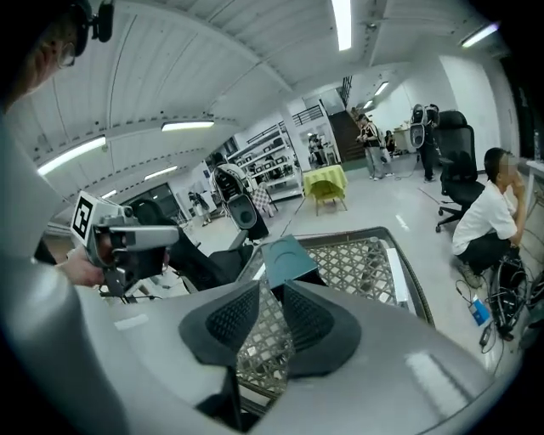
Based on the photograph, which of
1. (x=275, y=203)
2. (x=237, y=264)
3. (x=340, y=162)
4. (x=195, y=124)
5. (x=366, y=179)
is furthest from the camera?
(x=340, y=162)

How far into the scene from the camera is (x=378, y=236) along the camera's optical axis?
41.5 centimetres

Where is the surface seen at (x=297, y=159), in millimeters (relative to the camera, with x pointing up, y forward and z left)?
(1632, 3311, -691)

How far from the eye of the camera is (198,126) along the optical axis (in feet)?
6.94

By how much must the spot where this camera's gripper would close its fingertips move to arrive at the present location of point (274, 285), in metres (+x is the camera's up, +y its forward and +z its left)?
(-0.139, 0.242, -0.016)

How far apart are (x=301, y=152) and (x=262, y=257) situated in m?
3.37

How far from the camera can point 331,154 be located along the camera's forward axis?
4683mm

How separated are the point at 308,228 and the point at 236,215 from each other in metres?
1.10

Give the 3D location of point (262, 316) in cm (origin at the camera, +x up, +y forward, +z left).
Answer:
(-30.5, 34.4, 3.0)

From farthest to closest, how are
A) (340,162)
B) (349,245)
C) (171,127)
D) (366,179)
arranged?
(340,162) → (366,179) → (171,127) → (349,245)

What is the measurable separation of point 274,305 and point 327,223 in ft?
5.57

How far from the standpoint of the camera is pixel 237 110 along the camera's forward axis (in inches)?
109.47

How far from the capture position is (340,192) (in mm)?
1941

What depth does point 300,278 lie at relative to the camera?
0.34 meters

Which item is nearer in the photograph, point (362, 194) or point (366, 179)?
point (362, 194)

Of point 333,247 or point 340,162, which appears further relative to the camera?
point 340,162

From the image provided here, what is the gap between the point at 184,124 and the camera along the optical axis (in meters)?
1.81

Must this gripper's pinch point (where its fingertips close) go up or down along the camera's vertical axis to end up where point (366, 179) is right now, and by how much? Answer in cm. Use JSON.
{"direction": "up", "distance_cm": 102.5}

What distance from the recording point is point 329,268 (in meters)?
0.42

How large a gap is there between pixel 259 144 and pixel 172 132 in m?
2.27

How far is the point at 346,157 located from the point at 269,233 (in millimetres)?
4572

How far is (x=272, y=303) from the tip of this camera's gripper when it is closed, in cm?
35.4

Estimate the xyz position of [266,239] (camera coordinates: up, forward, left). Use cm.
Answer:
(-35.4, 219.6, 9.3)

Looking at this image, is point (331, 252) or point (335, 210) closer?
point (331, 252)

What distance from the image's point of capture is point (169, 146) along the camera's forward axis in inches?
107.15

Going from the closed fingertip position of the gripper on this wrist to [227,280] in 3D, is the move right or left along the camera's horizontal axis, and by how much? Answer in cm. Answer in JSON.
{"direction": "left", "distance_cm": 27.8}

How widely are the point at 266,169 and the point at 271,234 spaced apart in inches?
80.78
